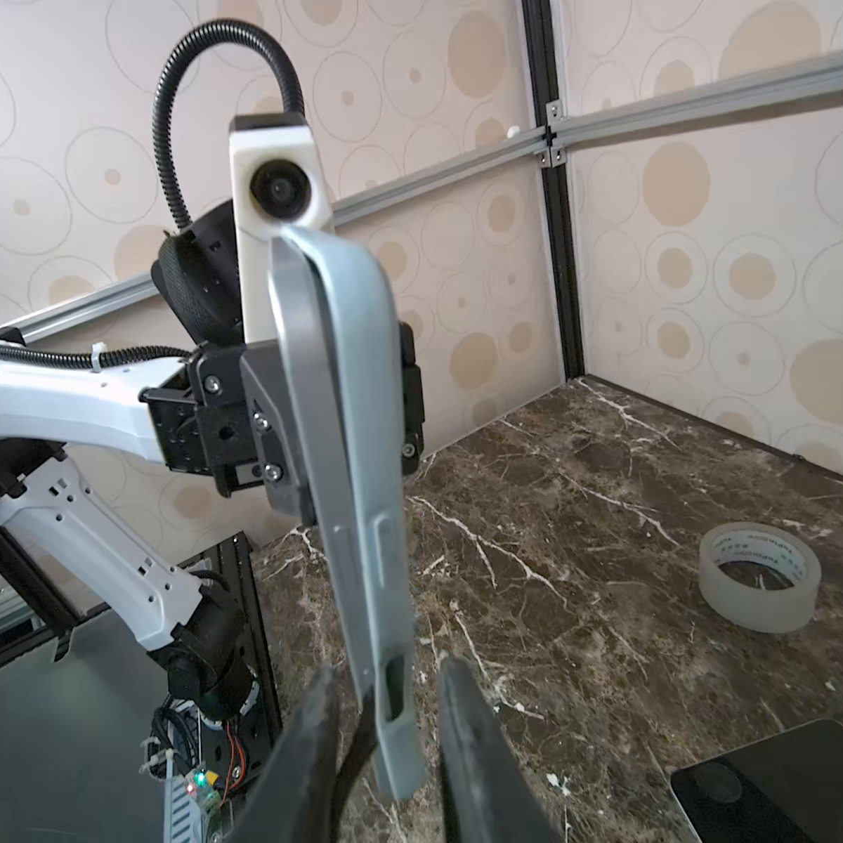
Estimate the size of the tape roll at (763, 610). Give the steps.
Physical span ≈ 10.5 cm
Edges: (749, 629), (766, 525)
Span in the image = √((766 − 749)² + (629 − 525)²) = 105 px
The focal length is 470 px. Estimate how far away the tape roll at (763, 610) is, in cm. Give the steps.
Depth = focal length × physical span ÷ span in the image = 470 × 10.5 ÷ 105 = 47.0 cm
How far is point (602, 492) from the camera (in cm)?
67.3
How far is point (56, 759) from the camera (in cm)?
56.6
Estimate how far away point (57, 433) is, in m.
0.339
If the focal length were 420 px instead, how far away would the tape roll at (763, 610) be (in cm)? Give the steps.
Depth = focal length × physical span ÷ span in the image = 420 × 10.5 ÷ 105 = 42.0 cm
